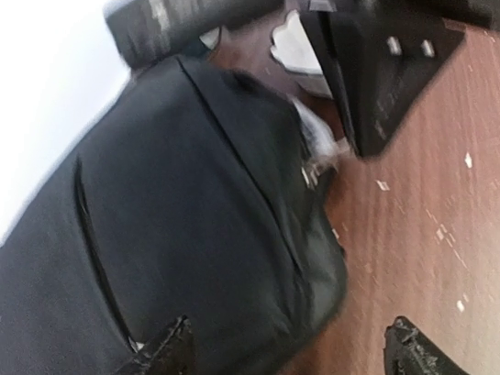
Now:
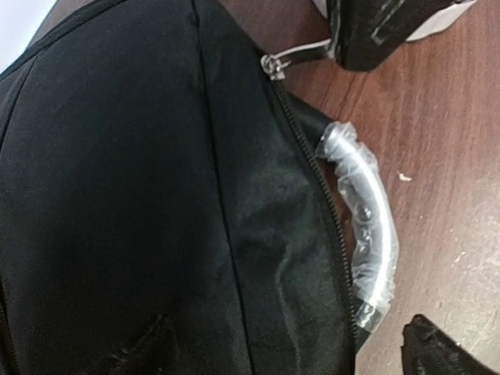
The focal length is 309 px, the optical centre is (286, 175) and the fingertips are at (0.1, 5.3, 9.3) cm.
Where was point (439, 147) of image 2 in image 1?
[407, 159]
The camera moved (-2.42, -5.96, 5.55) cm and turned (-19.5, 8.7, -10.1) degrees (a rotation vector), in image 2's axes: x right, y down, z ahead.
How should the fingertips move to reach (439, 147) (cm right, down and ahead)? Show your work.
Same point in image 1: (407, 159)
Lens distortion: noticeable, but triangulation still works here
Without the rotation = (407, 159) rotated by (19.5, -8.7, 10.1) degrees = (372, 70)
Parallax in y = 70 − 147 = -77 px
Pixels from centre = 70 − 175 = -105 px
Depth = (focal length × move down − pixels from centre × move ahead) / parallax = (309 × (-5.96) − (-105) × 5.55) / (-77) = (-1841.64 − (-582.75)) / (-77) = -1258.89 / (-77) = 16.3 cm
Right of the camera ≈ 8.8 cm
Down from the camera ≈ -1.6 cm
Offset = (right, down, depth) − fingertips = (8.8, -1.6, 16.3) − (0.1, 5.3, 9.3) = (8.7, -6.9, 7.0) cm
Would the fingertips close on that exact spot? no
